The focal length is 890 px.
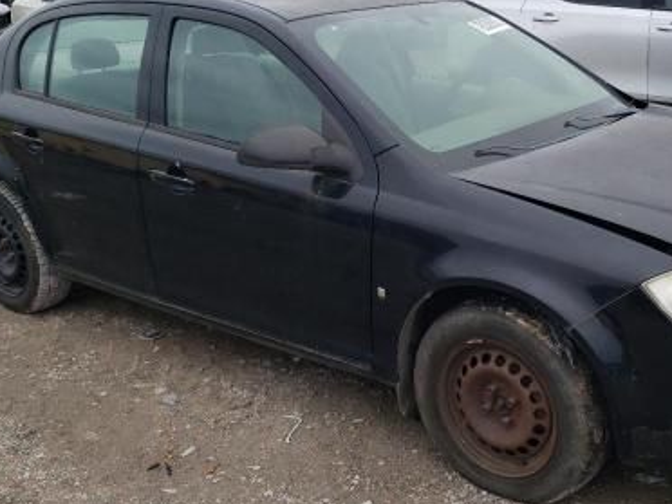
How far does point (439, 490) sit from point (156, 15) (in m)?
2.20

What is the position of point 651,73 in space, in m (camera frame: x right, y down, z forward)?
(2.51, -1.43, 6.83)

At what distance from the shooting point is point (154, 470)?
10.9 feet

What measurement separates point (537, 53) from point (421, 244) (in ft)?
4.72

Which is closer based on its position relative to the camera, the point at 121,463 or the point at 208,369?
the point at 121,463

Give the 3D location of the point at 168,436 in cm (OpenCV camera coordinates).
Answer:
(-64, 71, 354)

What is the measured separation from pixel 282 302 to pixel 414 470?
2.55 ft

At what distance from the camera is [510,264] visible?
263cm

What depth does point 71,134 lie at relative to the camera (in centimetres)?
401

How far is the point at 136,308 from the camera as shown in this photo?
15.6 feet

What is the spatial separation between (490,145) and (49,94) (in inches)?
87.0

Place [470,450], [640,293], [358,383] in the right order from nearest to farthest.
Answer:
[640,293], [470,450], [358,383]

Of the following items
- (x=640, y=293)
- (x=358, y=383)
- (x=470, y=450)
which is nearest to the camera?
(x=640, y=293)

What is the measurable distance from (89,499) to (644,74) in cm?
543

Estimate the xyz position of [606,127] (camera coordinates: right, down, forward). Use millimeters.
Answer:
(1046, -483, 3343)

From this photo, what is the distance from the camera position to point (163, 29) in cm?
368

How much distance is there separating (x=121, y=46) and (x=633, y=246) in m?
2.44

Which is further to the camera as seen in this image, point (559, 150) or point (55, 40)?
point (55, 40)

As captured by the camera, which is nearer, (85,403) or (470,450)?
(470,450)

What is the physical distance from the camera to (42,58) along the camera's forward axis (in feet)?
14.3

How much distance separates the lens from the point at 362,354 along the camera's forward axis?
3.17m

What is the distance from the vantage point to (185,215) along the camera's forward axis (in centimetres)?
358

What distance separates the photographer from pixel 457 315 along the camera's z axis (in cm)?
280
